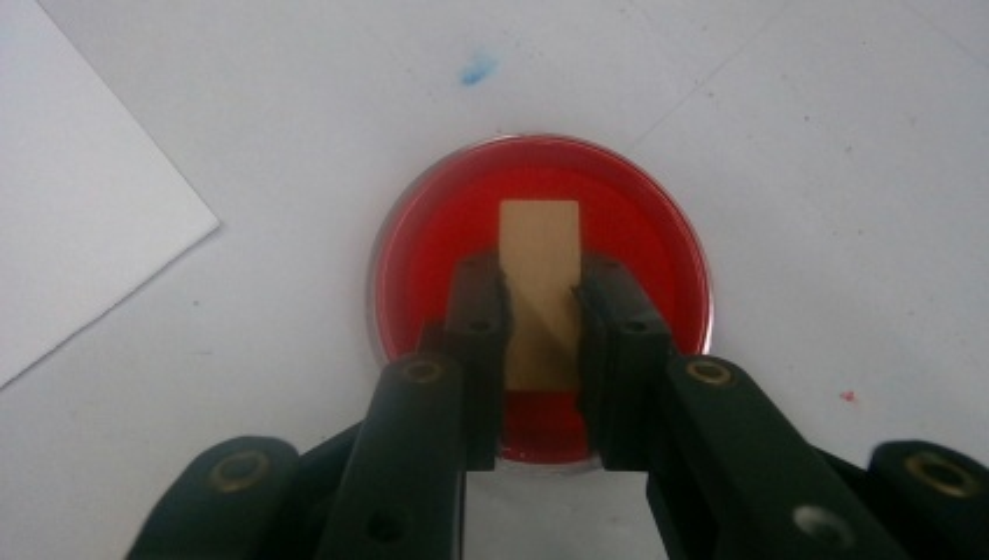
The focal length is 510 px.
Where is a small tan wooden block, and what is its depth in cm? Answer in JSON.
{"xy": [539, 222], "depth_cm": 9.3}
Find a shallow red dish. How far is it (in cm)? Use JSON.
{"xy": [537, 169], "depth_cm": 12.4}
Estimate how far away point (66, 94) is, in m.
0.14
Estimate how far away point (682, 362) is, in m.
0.07
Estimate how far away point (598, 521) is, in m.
0.12
